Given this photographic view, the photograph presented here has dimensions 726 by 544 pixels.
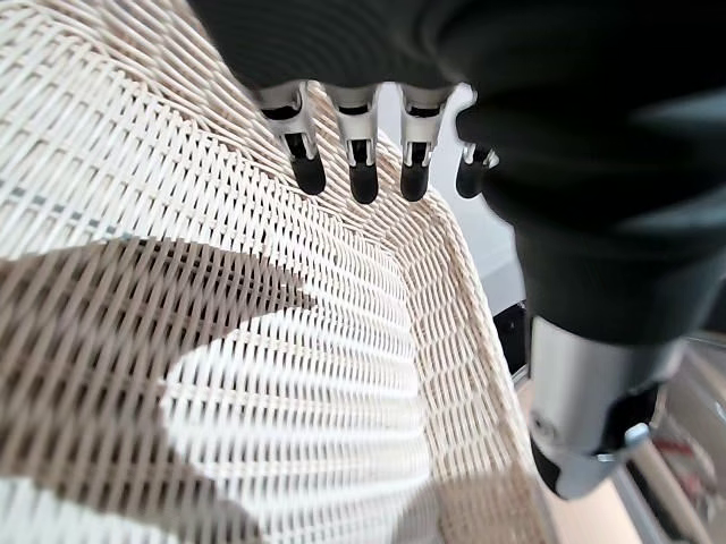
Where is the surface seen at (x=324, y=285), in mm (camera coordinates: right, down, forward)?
(-28, -4, 218)

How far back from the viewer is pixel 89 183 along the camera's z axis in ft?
0.433

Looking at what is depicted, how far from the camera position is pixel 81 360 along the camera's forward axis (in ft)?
0.361

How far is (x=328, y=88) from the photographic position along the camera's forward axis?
3.50 inches

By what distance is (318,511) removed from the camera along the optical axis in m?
0.152

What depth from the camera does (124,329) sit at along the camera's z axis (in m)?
0.123

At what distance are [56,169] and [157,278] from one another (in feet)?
0.160

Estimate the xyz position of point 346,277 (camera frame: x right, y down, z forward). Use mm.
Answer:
(-16, -10, 236)

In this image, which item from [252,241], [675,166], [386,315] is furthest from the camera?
[386,315]

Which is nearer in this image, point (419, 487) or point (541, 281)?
point (541, 281)

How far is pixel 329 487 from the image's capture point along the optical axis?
0.161m

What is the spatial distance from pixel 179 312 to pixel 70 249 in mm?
40

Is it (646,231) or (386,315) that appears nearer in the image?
(646,231)

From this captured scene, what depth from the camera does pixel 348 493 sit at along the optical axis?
0.553ft

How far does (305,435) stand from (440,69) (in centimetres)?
15.1

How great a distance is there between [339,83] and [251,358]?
0.122 metres

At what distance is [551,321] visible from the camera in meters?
0.064
